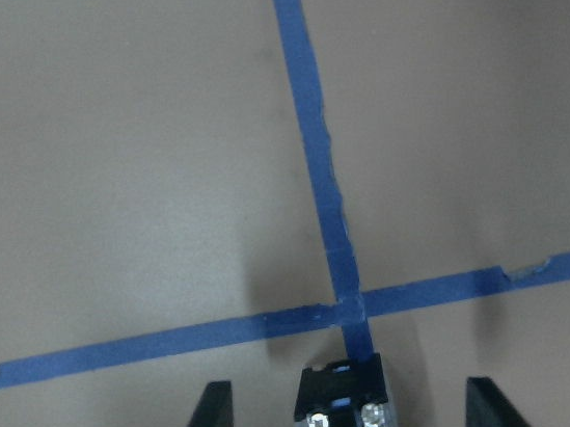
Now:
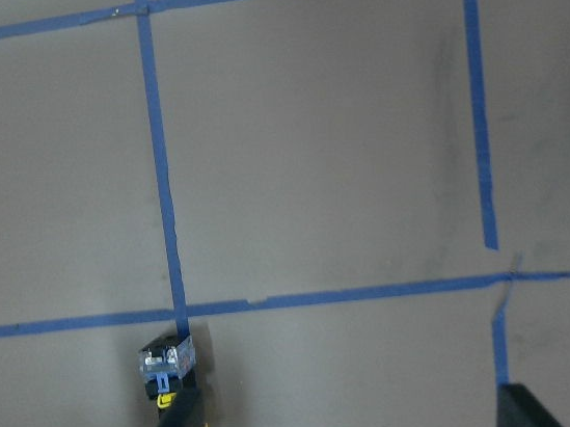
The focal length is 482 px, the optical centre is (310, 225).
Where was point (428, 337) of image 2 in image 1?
out of view
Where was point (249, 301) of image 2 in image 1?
[508, 272]
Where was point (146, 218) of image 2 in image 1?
[258, 106]
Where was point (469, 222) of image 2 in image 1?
out of view
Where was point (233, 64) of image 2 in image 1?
out of view
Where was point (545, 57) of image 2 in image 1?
out of view
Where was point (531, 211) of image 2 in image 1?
out of view
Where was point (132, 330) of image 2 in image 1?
[247, 357]
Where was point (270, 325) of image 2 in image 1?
[556, 318]
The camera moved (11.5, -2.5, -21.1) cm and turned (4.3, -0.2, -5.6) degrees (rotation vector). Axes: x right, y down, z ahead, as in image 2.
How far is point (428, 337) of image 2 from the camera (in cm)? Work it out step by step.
Same point in image 1: out of view, so can't triangulate
Depth by eye ≈ 36.9 cm
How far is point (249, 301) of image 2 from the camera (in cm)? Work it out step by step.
Same point in image 1: (508, 272)
Lens distortion: small
Without the rotation = (508, 272) rotated by (-4.3, 0.2, 5.6) degrees = (505, 328)
Shift in x = 505 - 249 = 256 px
Pixels from centre = 505 - 310 = 195 px
Depth = (focal length · move right - pixels from centre · move ahead) / shift = (482 · 11.5 - 195 · (-21.1)) / 256 = (5543 - (-4114.5)) / 256 = 9657.5 / 256 = 37.7 cm
